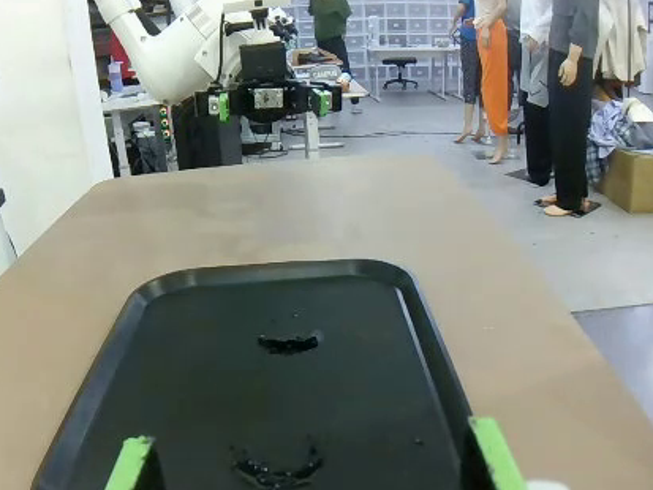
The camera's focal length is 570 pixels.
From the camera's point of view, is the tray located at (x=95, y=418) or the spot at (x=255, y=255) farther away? the spot at (x=255, y=255)
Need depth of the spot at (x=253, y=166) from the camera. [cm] ~95.5 centimetres
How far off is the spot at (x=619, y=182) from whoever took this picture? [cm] ~322.8 centimetres
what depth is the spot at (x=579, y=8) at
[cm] ~256.0 centimetres
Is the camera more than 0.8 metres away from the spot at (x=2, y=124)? yes
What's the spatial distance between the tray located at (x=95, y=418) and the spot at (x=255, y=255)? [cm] ~28.6 centimetres
